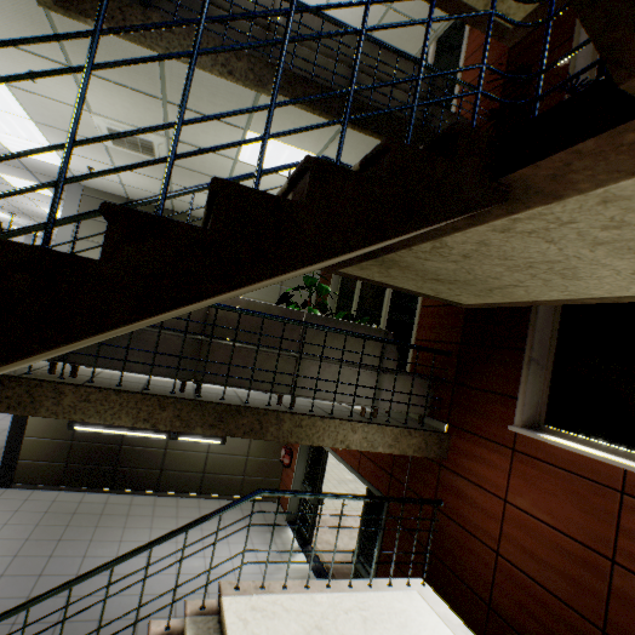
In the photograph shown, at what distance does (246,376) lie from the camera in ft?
13.9

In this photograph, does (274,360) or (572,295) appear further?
(274,360)

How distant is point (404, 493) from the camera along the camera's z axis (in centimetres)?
527

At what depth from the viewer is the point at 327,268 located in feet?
13.3

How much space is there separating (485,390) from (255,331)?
2638mm

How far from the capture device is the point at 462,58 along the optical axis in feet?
20.0

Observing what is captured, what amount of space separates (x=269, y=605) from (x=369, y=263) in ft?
11.0

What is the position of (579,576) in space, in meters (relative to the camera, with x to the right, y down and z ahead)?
(2.05, 2.02, 3.05)

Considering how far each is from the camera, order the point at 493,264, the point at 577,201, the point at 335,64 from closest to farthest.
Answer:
the point at 577,201 < the point at 493,264 < the point at 335,64

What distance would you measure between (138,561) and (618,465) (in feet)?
23.8

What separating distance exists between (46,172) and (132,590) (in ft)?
27.1

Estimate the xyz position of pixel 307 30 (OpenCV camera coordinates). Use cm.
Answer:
(-12, -332, 449)

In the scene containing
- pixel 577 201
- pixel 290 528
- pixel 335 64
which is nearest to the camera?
pixel 577 201

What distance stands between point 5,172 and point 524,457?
1151cm

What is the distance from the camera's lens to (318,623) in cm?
356

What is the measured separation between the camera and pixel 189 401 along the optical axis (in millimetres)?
3698

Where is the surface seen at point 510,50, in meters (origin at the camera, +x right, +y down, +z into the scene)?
(2.52, -3.50, 5.10)

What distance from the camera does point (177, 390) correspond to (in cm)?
407

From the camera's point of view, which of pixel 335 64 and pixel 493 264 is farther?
pixel 335 64

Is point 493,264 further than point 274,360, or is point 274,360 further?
point 274,360

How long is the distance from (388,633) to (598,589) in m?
1.84

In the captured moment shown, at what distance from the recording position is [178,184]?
7500 mm

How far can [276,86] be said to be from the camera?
1421mm
